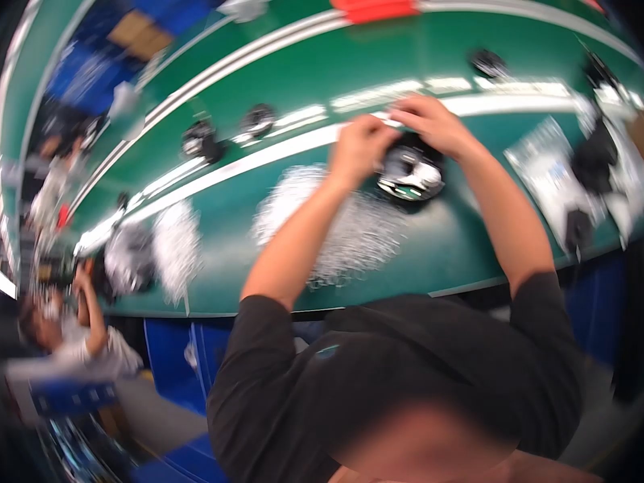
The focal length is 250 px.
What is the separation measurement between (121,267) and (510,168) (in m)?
1.125

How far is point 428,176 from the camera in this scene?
1.138 ft

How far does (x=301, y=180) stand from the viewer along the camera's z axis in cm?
51.5

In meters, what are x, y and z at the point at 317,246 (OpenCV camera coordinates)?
(-0.007, 0.007, 0.372)

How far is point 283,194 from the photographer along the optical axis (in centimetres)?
51.8

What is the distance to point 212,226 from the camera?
599mm

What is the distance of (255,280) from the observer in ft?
1.183

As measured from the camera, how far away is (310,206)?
0.357 meters

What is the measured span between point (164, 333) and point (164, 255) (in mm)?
519

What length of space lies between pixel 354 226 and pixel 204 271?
0.403m

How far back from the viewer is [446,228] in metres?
0.418

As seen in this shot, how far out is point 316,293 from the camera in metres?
0.483

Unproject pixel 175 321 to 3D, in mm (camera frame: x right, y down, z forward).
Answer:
(-639, 355, 908)

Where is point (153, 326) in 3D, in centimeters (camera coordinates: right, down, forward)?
(-78.6, 40.1, 91.1)

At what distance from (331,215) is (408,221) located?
0.548ft

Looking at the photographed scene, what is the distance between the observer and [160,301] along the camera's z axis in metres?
0.645

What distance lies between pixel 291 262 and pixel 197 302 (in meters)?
0.395

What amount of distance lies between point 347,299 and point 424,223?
0.205 metres
